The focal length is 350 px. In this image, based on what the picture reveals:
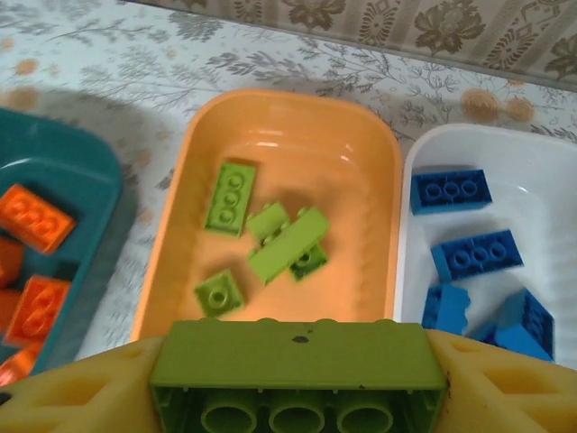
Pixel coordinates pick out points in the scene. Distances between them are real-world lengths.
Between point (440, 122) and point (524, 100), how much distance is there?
9.5cm

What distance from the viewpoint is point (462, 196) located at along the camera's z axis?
304mm

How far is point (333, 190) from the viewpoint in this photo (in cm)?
31.9

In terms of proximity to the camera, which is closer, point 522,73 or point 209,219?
point 209,219

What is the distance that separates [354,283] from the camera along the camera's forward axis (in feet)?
0.965

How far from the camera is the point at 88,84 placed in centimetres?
35.1

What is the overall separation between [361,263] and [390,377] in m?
0.232

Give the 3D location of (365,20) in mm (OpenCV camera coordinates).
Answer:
(79, -207, 368)

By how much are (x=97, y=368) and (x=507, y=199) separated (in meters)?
0.348

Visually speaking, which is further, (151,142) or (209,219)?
(151,142)

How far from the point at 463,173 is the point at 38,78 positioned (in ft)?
1.384

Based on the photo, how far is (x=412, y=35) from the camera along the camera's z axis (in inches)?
14.67

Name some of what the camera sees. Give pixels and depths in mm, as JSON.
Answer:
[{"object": "green brick", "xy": [297, 361], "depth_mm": 73}, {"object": "orange bin", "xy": [288, 99], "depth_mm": 278}]

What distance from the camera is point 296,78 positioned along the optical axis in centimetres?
35.9

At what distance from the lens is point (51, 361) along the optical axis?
225 mm

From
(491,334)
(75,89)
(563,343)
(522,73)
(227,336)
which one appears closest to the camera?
(227,336)

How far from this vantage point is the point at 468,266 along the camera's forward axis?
0.939ft

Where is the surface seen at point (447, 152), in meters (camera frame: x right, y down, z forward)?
(0.133, -0.054, 0.297)
